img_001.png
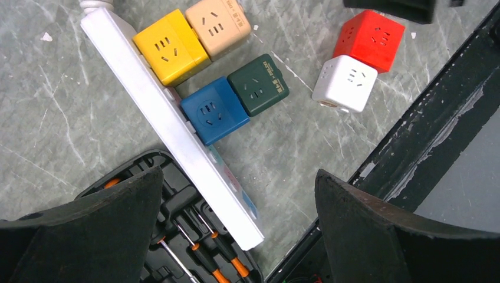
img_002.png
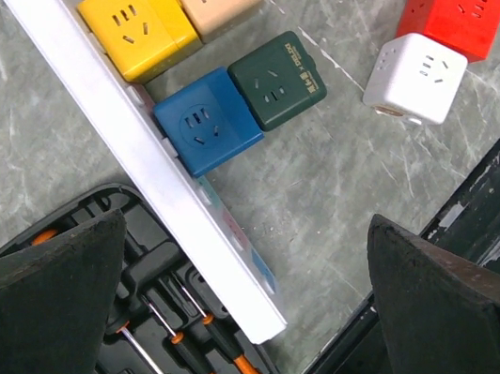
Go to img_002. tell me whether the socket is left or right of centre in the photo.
Right.

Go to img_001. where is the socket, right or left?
Right.

